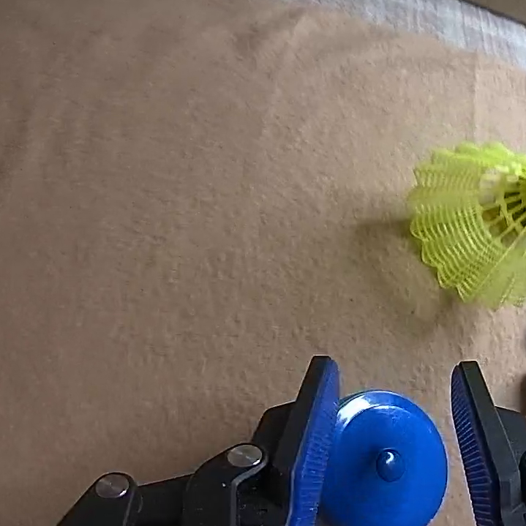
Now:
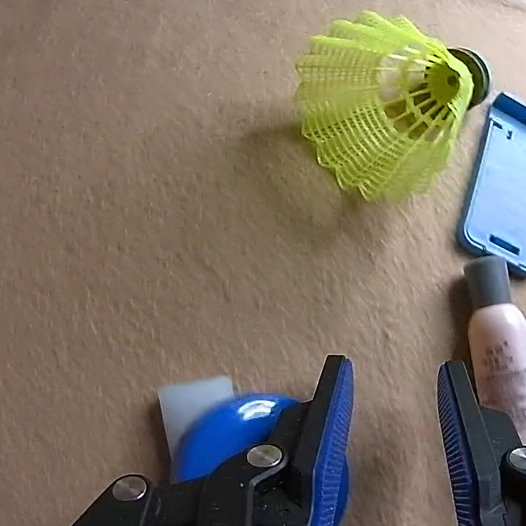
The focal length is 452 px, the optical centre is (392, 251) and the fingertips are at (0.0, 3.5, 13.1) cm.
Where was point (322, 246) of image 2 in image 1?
[421, 339]
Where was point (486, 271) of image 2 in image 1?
out of view
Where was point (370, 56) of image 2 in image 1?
[477, 167]
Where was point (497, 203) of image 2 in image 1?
out of view
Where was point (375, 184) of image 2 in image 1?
[471, 287]
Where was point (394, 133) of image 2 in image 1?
[489, 237]
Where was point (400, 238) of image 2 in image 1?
[486, 335]
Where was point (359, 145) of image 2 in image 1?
[458, 246]
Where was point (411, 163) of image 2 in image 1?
[503, 269]
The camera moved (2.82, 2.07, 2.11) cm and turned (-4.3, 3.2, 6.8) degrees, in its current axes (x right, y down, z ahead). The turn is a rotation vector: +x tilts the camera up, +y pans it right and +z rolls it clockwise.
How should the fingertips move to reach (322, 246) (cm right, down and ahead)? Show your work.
In image 1: (421, 339)
Lens distortion: small
With the camera's turn undone = (421, 339) rotated by (4.3, -3.2, -6.8) degrees = (404, 302)
Shift in x = 404 - 322 = 82 px
Pixels from centre = 404 - 392 = 12 px
Depth = (focal length * move right - pixels from centre * move ahead) / shift = (452 * 2.82 - 12 * 2.11) / 82 = (1274.64 - 25.32) / 82 = 1249.32 / 82 = 15.2 cm
Right of the camera = (x - centre x) * depth / focal length = (322 - 392) * 15.2 / 452 = -2.4 cm
Down from the camera = (y - centre y) * depth / focal length = (246 - 251) * 15.2 / 452 = -0.2 cm
From the fingertips = (right, down, depth) - fingertips = (-2.4, -0.2, 15.2) - (0.0, 3.5, 13.1) = (-2.4, -3.7, 2.1) cm
Between the fingers? no
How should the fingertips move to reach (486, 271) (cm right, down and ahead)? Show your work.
In image 1: out of view, so can't triangulate
Estimated depth ~ 15.4 cm
Right of the camera = (x - centre x) * depth / focal length = (486 - 392) * 15.4 / 452 = 3.2 cm
Down from the camera = (y - centre y) * depth / focal length = (271 - 251) * 15.4 / 452 = 0.7 cm
From the fingertips = (right, down, depth) - fingertips = (3.2, 0.7, 15.4) - (0.0, 3.5, 13.1) = (3.2, -2.8, 2.3) cm
Between the fingers? no
